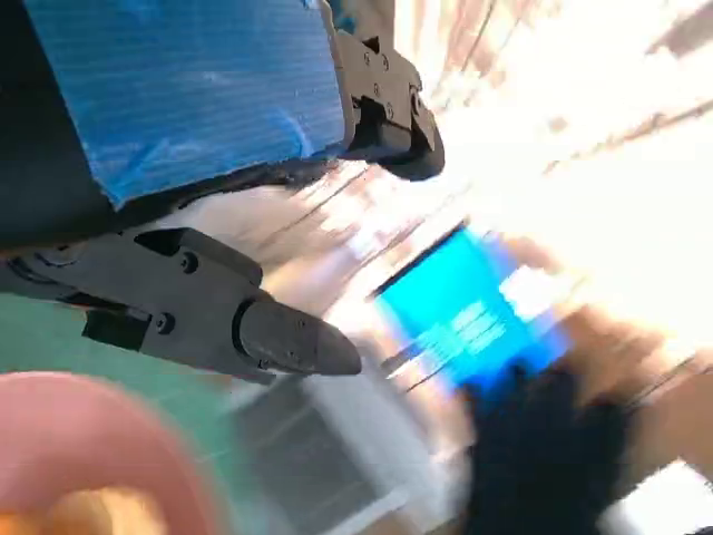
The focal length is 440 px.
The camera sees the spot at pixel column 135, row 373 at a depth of 45.3 cm.
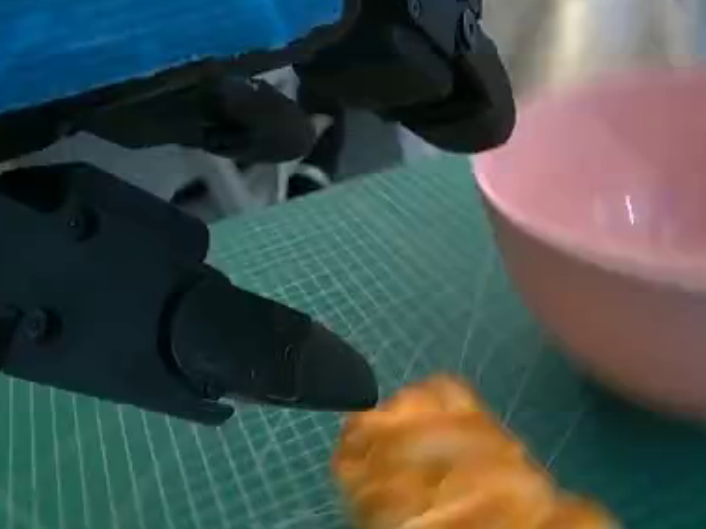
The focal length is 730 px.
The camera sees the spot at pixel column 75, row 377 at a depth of 8.4 cm.
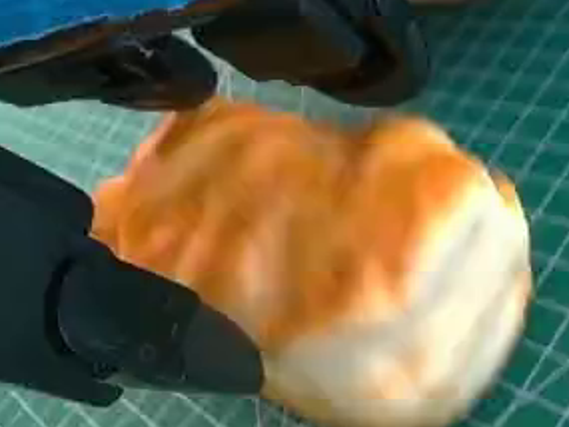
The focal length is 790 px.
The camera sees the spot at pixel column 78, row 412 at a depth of 21.0 cm.
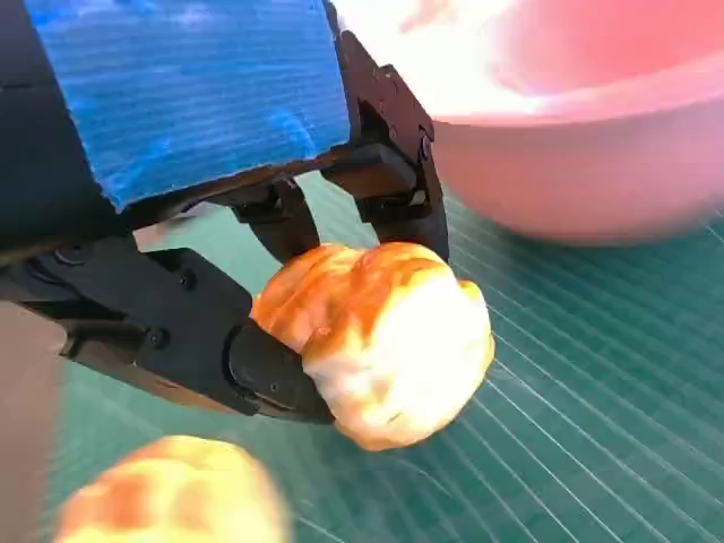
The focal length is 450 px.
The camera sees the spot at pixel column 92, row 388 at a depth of 27.7 cm.
